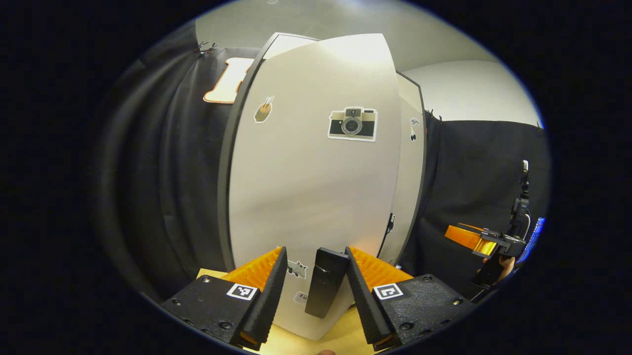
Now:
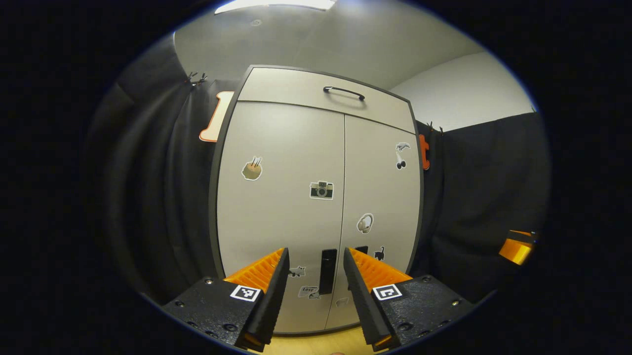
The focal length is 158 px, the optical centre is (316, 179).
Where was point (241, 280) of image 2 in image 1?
on the gripper
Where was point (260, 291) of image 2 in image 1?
on the gripper
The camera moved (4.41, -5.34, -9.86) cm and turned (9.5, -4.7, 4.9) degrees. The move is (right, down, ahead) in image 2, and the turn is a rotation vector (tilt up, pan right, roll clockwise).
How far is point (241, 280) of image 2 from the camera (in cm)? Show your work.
Same point in image 1: it moves with the camera, so can't triangulate
Estimated depth ≈ 7.8 cm
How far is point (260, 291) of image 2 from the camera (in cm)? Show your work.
Same point in image 1: it moves with the camera, so can't triangulate
Estimated depth ≈ 6.5 cm
